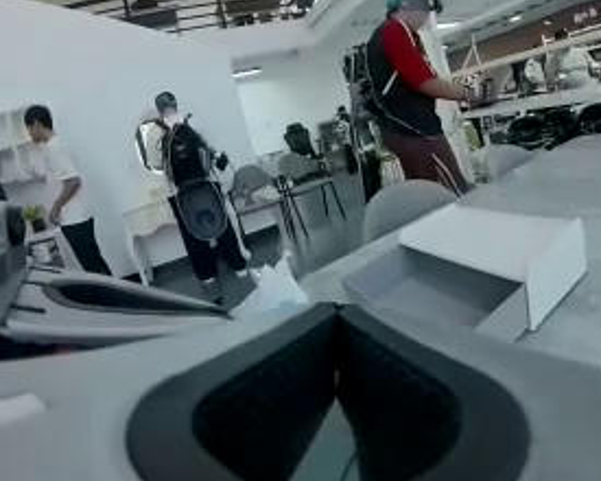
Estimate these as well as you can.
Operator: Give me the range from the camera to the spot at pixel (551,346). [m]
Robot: 0.302 m.
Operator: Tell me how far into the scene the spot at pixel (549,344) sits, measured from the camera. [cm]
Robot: 30.7 cm.
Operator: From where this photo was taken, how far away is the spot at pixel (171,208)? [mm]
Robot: 3006 mm.
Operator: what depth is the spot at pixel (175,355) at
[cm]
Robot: 8.3 cm.
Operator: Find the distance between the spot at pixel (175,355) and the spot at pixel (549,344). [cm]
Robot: 38.0 cm.
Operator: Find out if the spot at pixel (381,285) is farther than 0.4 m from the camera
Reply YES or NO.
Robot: YES.
